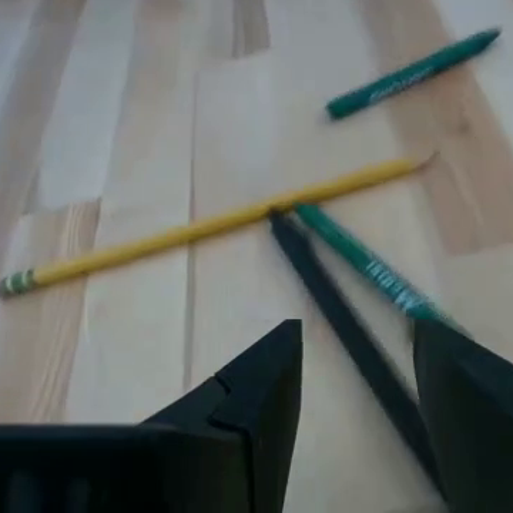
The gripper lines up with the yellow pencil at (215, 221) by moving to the left.
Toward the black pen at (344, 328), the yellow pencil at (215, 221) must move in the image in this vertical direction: down.
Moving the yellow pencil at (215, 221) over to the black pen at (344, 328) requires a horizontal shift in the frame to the right.
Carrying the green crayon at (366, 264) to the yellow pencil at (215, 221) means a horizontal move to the left in the frame.
